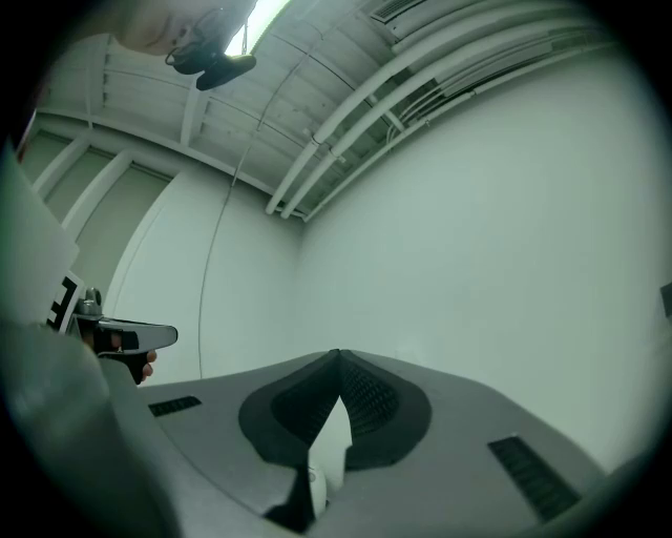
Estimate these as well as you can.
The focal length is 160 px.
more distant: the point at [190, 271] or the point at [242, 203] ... The point at [242, 203].
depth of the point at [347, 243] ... 1.239 meters.
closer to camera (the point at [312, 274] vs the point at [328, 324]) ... The point at [328, 324].
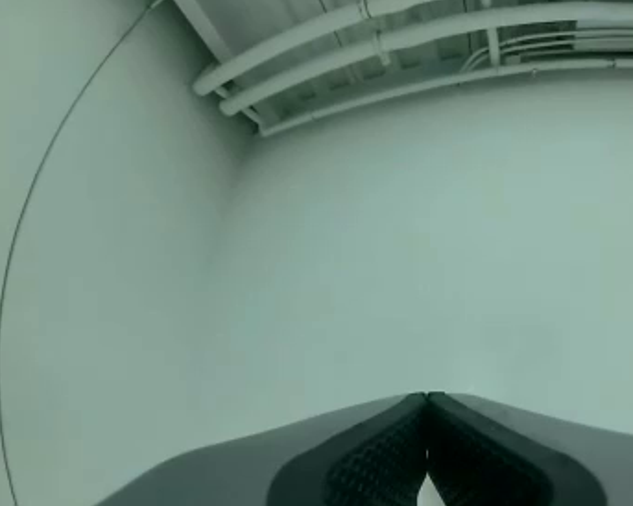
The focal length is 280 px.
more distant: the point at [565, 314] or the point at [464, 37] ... The point at [464, 37].
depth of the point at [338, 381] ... 0.885 meters.
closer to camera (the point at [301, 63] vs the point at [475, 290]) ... The point at [475, 290].
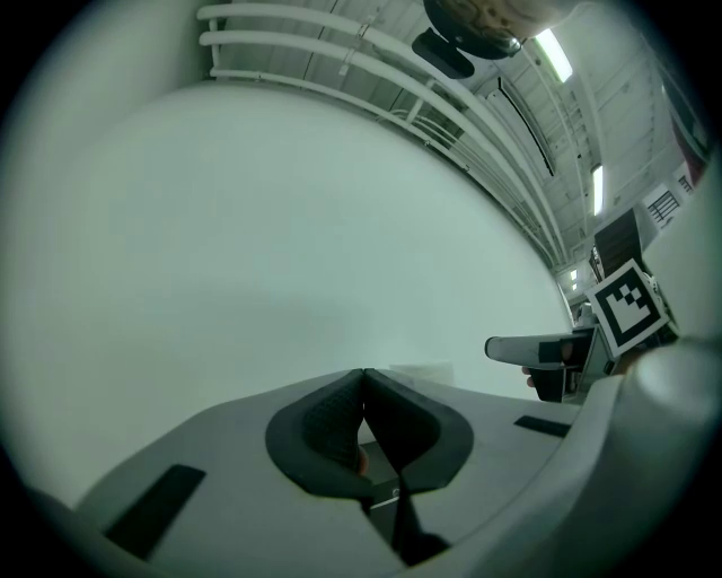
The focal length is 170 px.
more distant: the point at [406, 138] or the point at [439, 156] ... The point at [439, 156].
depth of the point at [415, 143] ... 1.016 meters.
